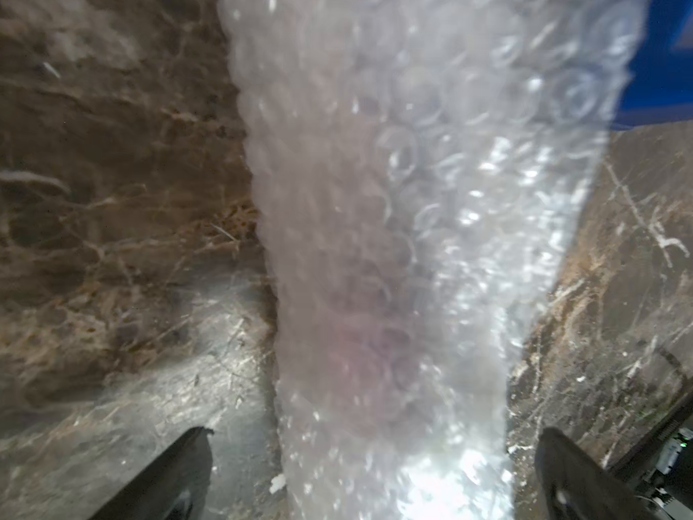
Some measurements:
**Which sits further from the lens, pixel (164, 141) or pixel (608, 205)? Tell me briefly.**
I think pixel (608, 205).

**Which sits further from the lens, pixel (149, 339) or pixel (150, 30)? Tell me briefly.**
I think pixel (149, 339).

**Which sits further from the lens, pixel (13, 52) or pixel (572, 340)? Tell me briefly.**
I think pixel (572, 340).

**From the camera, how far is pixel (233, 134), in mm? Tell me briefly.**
Close to 105 mm.

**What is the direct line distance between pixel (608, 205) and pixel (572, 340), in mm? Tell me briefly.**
roughly 86 mm

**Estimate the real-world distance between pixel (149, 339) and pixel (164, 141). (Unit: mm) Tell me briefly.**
The distance is about 57 mm.

